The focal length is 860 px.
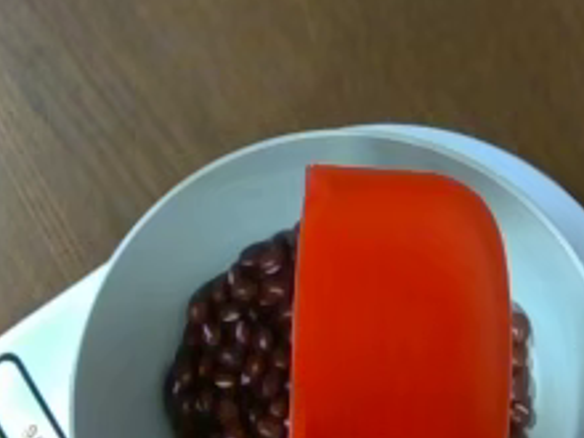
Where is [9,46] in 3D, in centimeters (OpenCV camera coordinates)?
(-9.8, -5.9, 30.4)

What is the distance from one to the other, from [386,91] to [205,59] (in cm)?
6.1

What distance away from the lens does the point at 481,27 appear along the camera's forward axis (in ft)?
0.918

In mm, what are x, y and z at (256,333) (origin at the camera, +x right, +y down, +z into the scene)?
(-9, 30, 223)

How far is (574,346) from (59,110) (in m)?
0.189

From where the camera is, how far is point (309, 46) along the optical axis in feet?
0.943

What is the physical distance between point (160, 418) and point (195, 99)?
0.374ft

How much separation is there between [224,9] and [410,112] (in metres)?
0.072

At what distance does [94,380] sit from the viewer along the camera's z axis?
199mm

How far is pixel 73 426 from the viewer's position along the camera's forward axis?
19.0cm

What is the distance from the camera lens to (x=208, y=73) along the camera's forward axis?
0.955 feet

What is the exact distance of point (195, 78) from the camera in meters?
0.292

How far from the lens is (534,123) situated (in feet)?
0.892

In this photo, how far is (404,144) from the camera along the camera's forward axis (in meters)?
0.193

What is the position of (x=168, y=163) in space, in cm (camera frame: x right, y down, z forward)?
(-4.1, -1.8, 28.8)

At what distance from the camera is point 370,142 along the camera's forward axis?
195mm

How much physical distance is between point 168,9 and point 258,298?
0.393ft
